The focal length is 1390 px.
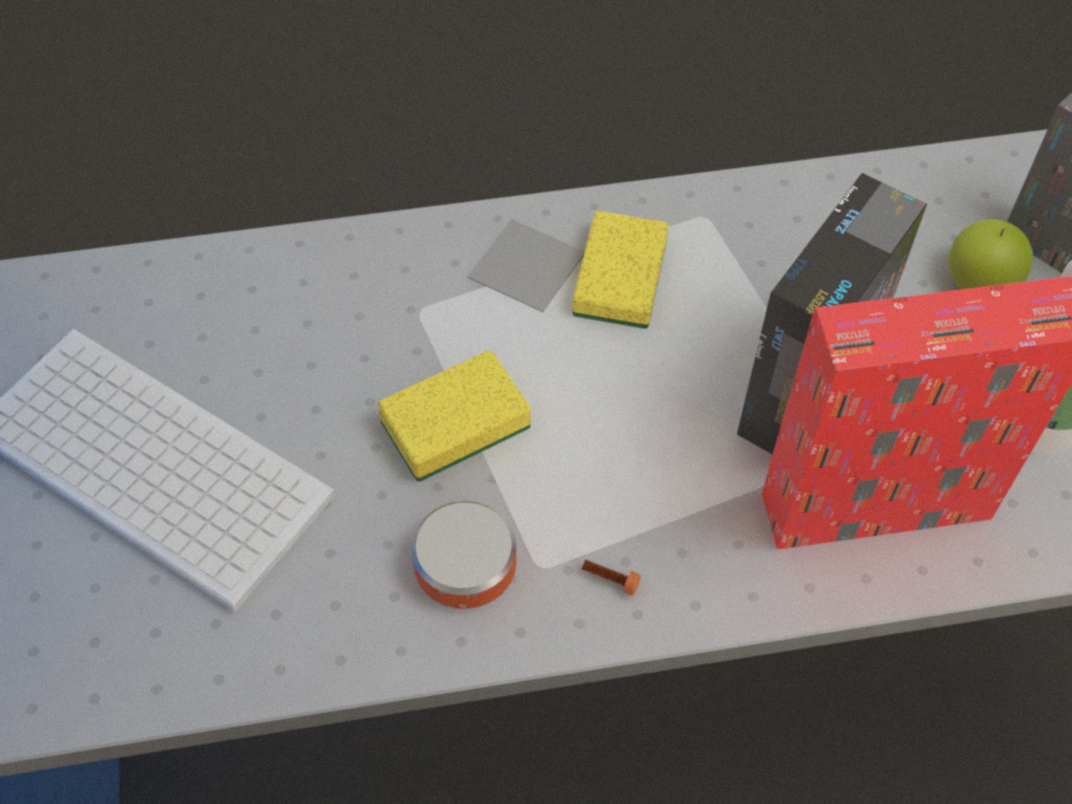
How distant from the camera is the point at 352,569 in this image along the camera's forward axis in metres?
1.15

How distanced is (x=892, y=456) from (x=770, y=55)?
1.45m

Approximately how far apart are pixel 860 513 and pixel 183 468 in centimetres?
56.5

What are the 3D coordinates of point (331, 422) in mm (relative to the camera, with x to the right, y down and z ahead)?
(-180, 18, 1224)

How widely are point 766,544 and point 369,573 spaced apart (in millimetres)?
331

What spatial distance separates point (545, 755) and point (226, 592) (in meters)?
0.68

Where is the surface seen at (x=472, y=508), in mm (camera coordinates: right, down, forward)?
(-52, 87, 1137)

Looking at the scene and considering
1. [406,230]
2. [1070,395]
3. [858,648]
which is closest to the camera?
[1070,395]

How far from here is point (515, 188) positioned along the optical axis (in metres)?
2.18

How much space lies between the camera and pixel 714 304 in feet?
4.25

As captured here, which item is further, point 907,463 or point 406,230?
point 406,230

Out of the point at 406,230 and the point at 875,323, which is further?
the point at 406,230

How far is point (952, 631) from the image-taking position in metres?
1.78

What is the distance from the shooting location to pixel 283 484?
1.17 metres

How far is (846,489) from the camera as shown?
1.08 m

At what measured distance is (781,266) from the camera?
1.32 metres

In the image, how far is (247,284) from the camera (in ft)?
4.29
